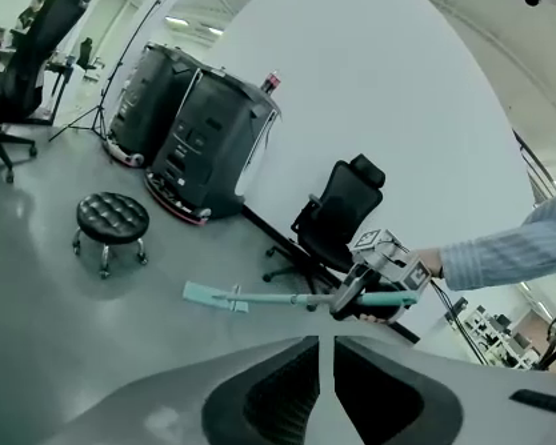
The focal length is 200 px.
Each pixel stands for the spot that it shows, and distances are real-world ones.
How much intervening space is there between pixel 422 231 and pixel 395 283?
170.2 centimetres

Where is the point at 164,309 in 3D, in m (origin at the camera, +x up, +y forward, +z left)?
(-0.380, 0.841, 0.528)

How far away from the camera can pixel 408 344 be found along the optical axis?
1.578m

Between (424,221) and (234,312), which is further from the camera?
(424,221)

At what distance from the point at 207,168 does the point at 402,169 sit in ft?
5.132

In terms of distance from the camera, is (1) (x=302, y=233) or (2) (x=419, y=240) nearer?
(1) (x=302, y=233)

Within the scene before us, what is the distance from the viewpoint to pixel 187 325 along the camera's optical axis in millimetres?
834

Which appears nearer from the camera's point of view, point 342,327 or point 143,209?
point 143,209

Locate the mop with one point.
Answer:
[280,297]

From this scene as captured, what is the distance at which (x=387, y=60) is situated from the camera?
1402 millimetres

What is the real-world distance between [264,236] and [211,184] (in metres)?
0.780

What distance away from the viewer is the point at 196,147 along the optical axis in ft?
4.432

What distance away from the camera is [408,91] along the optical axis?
139.2cm

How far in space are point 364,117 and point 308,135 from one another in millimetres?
523

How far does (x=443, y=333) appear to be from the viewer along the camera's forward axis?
2497mm

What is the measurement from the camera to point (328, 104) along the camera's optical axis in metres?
1.652

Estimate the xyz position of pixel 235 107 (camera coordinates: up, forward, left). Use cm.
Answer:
(74.9, 125.7, 29.8)

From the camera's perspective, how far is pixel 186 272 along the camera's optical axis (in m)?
1.110
